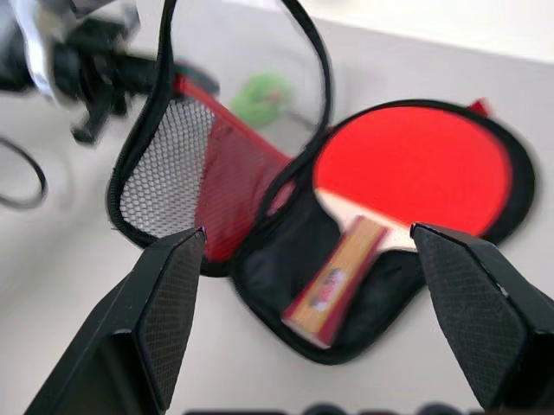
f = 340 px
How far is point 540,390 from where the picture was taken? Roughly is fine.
6 centimeters.

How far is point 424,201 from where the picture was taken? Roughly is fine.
28 centimeters.

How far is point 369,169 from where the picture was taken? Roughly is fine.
31 centimeters.

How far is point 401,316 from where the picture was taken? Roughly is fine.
24 centimeters.

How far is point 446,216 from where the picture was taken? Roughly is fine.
27 centimeters.

